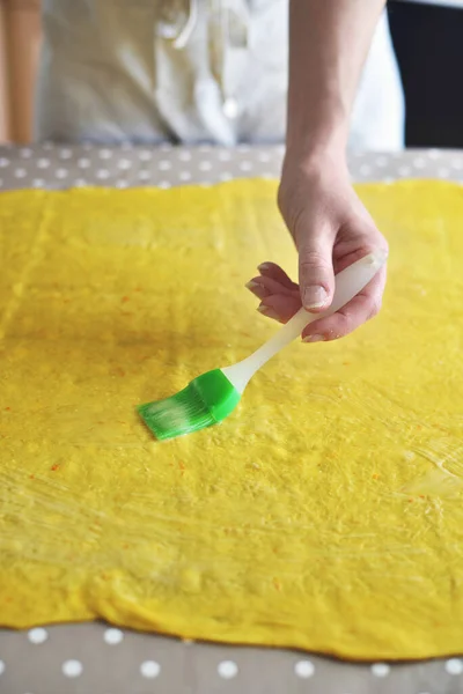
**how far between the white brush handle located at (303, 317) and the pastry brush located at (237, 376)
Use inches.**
1.8

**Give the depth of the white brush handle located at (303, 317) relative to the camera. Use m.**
0.673

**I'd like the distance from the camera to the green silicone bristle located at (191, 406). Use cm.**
66.7

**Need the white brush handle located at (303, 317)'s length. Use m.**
0.105

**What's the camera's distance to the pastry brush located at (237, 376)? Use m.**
0.670

